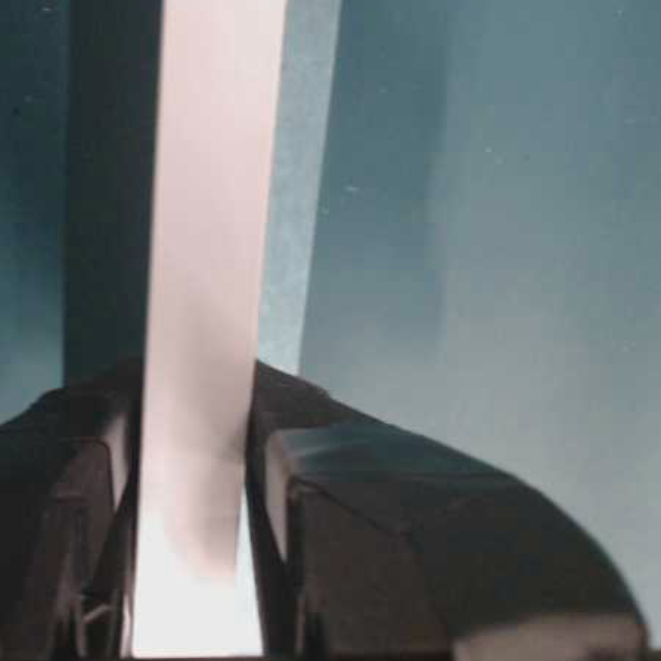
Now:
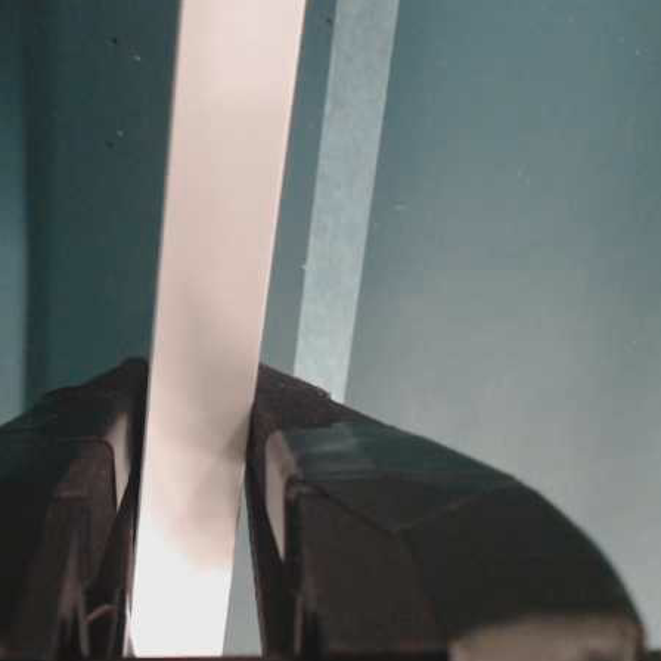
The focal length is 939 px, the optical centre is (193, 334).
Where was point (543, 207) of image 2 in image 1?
[513, 185]
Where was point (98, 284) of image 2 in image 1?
[10, 275]
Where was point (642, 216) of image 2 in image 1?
[623, 194]
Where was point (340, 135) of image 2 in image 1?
[282, 102]
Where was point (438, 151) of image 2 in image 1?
[394, 121]
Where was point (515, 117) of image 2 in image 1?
[478, 82]
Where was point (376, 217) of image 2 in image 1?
[326, 198]
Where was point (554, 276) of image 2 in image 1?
[527, 264]
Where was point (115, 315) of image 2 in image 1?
[31, 311]
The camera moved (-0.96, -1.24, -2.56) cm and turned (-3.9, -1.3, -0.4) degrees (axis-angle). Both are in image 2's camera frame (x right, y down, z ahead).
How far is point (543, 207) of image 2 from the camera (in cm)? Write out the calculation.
Same point in image 1: (513, 185)
Lens distortion: small
Corrected for the turn = (513, 185) rotated by (3.9, 1.3, 0.4) degrees = (543, 120)
Parallax in y = 120 - 207 = -87 px
Pixels from centre = 120 - 334 = -214 px
Depth = (focal length * move down - pixels from centre * move ahead) / parallax = (939 * (-1.24) - (-214) * (-2.56)) / (-87) = (-1164.36 - 547.84) / (-87) = -1712.2 / (-87) = 19.7 cm
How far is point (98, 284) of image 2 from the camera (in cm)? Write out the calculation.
Same point in image 1: (10, 275)
Lens distortion: small
Corrected for the turn = (10, 275) rotated by (3.9, 1.3, 0.4) degrees = (32, 210)
Parallax in y = 210 - 284 = -74 px
Pixels from centre = 210 - 334 = -124 px
Depth = (focal length * move down - pixels from centre * move ahead) / parallax = (939 * (-1.24) - (-124) * (-2.56)) / (-74) = (-1164.36 - 317.44) / (-74) = -1481.8 / (-74) = 20.0 cm
